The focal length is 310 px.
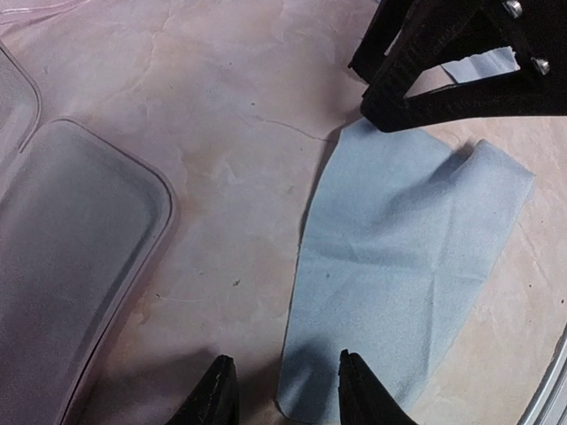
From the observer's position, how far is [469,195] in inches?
4.97

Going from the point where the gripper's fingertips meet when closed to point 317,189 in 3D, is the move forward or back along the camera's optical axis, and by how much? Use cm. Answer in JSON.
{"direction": "forward", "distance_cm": 2.4}

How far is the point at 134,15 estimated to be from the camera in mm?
126

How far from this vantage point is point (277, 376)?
0.099m

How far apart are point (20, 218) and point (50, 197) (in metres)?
0.017

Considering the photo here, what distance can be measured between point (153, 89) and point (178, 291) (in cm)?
8.3

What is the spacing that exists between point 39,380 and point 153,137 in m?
0.106

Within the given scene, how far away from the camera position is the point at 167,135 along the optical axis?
114 millimetres

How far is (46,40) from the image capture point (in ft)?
0.378

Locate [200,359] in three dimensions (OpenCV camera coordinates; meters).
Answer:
(-0.028, 0.050, 0.096)

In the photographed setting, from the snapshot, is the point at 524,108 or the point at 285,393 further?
the point at 285,393

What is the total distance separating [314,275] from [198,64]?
0.101 meters

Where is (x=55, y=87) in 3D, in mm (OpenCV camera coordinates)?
(-107, -59, 110)

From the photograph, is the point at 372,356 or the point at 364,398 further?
the point at 372,356

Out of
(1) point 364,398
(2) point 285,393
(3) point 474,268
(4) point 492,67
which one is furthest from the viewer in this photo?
(4) point 492,67

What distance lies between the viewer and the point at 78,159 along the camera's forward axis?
0.103 meters

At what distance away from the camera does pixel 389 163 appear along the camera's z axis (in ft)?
0.414

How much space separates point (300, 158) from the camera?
12.0 centimetres

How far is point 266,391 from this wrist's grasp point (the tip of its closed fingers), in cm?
1.4

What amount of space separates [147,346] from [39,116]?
0.306 ft

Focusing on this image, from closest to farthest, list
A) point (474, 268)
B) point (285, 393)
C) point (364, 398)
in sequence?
point (364, 398) < point (285, 393) < point (474, 268)

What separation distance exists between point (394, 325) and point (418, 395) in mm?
34

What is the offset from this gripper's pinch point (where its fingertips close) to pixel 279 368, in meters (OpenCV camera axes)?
(-0.003, 0.003, 0.006)

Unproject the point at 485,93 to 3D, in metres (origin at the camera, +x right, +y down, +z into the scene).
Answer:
(0.068, -0.040, 0.084)

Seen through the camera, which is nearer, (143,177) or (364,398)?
(364,398)

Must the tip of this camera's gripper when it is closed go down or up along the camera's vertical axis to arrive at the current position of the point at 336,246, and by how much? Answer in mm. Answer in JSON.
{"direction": "up", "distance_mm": 38}

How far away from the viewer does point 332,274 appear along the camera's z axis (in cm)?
11.1
